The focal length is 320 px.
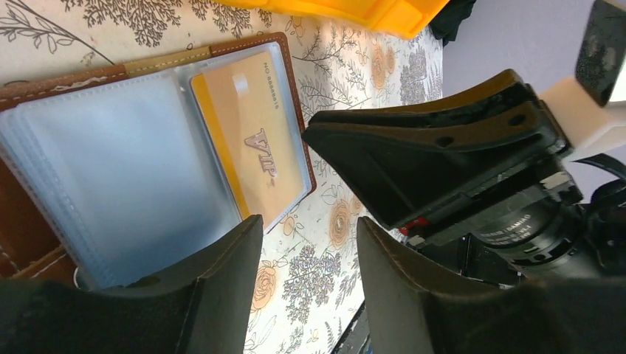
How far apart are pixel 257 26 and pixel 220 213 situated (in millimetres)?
105

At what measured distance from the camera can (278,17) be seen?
0.621ft

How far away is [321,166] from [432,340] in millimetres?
191

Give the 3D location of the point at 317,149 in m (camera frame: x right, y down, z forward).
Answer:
(0.001, -0.019, 0.191)

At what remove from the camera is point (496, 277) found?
368mm

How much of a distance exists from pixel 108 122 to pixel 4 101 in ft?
0.078

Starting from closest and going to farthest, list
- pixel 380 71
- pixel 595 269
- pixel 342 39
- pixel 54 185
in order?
pixel 54 185 < pixel 595 269 < pixel 342 39 < pixel 380 71

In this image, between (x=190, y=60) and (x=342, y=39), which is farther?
(x=342, y=39)

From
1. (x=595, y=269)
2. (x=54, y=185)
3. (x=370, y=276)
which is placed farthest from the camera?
(x=595, y=269)

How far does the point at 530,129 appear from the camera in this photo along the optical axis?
135 millimetres

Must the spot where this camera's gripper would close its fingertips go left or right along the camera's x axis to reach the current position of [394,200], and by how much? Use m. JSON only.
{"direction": "right", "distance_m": 0.050}

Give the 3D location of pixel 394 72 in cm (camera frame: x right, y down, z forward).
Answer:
(9.6, -13.0, 38.0)

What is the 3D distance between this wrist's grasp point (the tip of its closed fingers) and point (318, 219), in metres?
0.097

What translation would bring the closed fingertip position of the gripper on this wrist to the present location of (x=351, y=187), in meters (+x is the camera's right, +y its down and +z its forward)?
(0.025, -0.014, 0.049)

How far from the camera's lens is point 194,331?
0.211 feet

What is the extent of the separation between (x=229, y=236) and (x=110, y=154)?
4.6 cm

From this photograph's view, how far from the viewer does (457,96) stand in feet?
0.619

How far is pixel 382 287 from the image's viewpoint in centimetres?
9.3

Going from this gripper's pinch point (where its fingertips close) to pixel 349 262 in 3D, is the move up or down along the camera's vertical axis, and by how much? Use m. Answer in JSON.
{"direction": "down", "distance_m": 0.060}

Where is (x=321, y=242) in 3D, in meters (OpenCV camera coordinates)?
(0.005, 0.049, 0.251)

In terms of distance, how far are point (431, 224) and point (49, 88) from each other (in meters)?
0.186

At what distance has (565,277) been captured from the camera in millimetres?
192

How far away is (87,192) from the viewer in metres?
0.093

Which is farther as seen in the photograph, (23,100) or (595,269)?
(595,269)

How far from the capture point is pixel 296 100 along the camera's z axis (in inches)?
7.75

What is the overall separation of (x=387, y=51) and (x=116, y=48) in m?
0.304

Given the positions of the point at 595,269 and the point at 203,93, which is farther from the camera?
the point at 595,269
